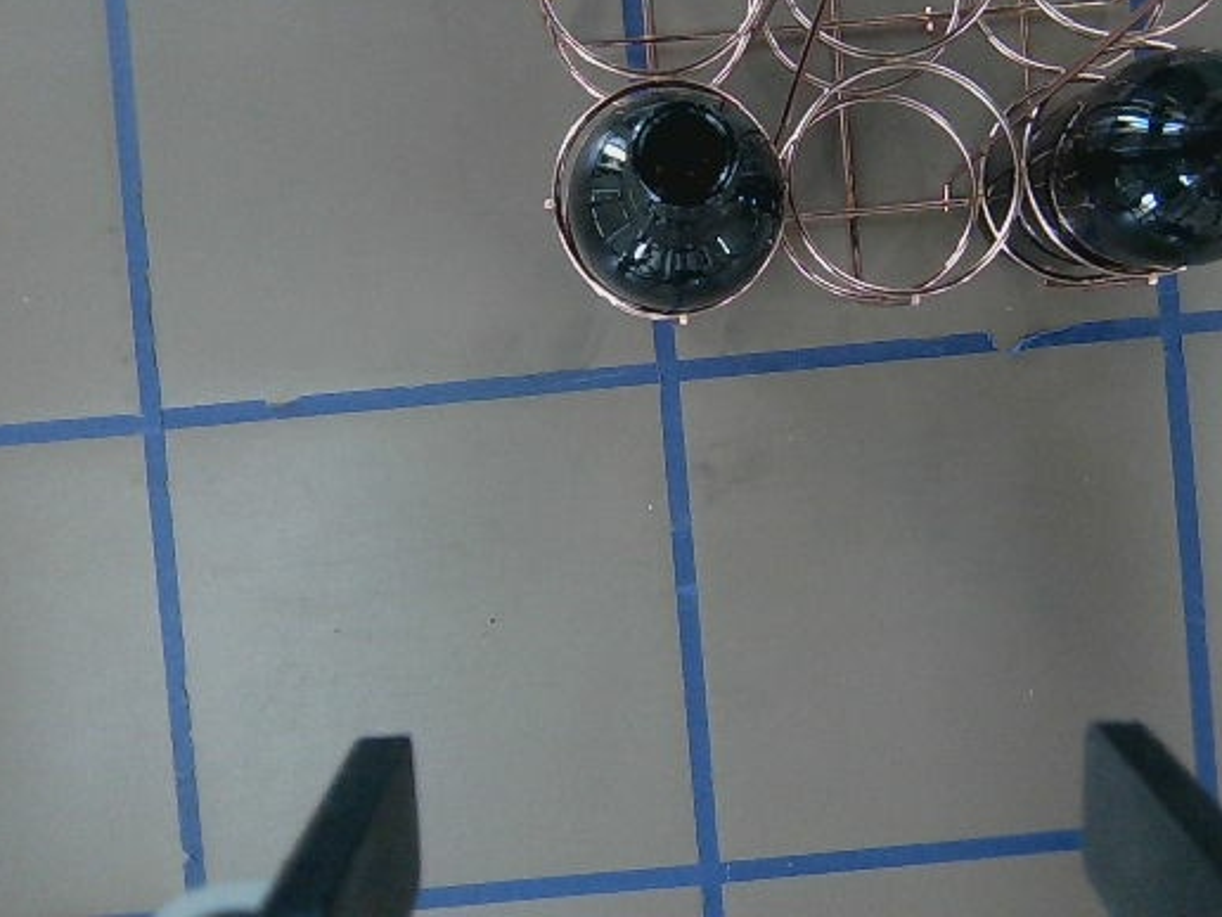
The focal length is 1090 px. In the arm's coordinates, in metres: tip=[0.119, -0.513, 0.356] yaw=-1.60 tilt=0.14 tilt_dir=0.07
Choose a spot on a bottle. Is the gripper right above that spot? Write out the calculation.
Bottle: pixel (1173, 159)
Spot straight below the gripper: (700, 503)
Error right in the picture ~ 0.144 m
Error up in the picture ~ 0.123 m
Picture right, in the arm's axes = (cos(yaw), sin(yaw)) = (cos(-1.60), sin(-1.60)) = (-0.029, -1.000)
Picture up, in the arm's axes = (-sin(yaw), cos(yaw)) = (1.000, -0.029)
Move = error right * picture right + error up * picture up = 0.144 * (-0.029, -1.000) + 0.123 * (1.000, -0.029) = (0.119, -0.148) m
New position = tip + move = (0.119, -0.513) + (0.119, -0.148) = (0.238, -0.661) m
Length of the move = sqrt(0.119**2 + (-0.148)**2) = 0.190 m
Lined up (within 0.02 m)? 0.190 >= 0.02, so no
